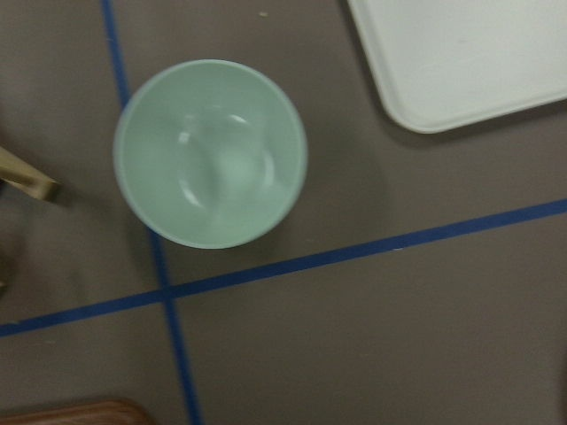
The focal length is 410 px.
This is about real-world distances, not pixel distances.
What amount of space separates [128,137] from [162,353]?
6.48 inches

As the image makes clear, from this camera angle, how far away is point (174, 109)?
0.299 meters

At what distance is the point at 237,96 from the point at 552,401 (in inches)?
12.23

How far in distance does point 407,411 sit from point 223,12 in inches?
13.73

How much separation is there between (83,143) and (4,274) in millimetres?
125

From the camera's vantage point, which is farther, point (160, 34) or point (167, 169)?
point (160, 34)

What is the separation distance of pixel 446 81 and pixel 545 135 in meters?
0.085

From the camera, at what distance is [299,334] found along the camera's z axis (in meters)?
0.312

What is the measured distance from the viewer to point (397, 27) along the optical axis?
330 mm

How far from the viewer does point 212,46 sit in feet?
1.137

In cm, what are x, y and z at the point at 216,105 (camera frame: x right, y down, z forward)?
(-4.9, -7.9, 30.0)

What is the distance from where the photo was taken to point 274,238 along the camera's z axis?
32.2 centimetres

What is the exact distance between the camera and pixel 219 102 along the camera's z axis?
0.298 metres

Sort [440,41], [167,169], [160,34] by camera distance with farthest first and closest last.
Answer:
[160,34]
[440,41]
[167,169]

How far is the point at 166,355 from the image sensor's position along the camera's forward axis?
1.036ft

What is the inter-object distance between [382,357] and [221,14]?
306mm

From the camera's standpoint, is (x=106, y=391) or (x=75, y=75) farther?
(x=75, y=75)

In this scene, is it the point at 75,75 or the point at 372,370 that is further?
the point at 75,75

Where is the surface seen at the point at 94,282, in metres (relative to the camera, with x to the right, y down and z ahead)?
(-0.152, 0.054, 0.329)

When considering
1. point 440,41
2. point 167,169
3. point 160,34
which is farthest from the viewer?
point 160,34

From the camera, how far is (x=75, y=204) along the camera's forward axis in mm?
338

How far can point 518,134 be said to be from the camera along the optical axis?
1.035ft

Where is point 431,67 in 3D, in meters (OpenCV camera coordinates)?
(0.116, -0.116, 0.324)
